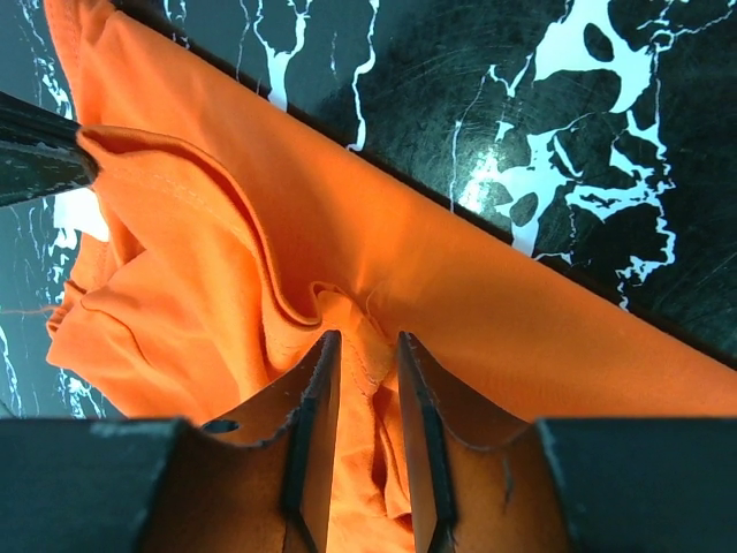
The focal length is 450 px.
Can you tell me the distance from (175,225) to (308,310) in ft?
0.18

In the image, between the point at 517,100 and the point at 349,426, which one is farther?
the point at 349,426

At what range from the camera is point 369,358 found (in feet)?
0.52

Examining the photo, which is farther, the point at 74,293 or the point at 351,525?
the point at 74,293

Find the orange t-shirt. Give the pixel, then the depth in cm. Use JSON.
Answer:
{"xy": [209, 265], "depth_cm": 16.7}

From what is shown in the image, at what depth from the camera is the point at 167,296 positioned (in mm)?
211

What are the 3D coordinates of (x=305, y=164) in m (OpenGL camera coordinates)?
(-0.024, 0.042, -0.160)

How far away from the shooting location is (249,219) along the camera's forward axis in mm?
138

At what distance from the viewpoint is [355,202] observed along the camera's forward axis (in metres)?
0.15

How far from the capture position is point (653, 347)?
0.11m

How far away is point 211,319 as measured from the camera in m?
0.18

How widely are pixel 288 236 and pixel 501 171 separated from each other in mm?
82

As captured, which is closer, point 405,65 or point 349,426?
point 405,65

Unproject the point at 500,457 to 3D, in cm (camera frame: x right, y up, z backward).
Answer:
(1.2, -1.7, -4.3)

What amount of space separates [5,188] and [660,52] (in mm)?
162

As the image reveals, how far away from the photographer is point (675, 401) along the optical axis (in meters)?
0.11

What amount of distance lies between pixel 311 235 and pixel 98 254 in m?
0.16

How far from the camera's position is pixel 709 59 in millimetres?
96
